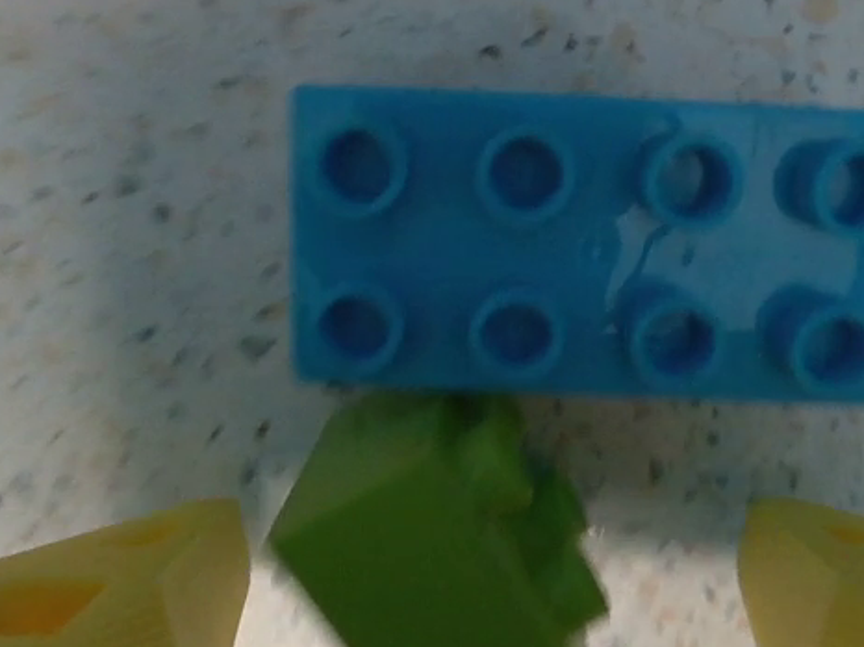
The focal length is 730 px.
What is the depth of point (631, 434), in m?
0.10
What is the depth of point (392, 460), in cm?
7.1
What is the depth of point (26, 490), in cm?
10.2
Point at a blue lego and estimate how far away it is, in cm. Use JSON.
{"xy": [599, 254], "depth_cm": 7.4}
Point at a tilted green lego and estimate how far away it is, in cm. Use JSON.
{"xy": [432, 545], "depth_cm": 6.8}
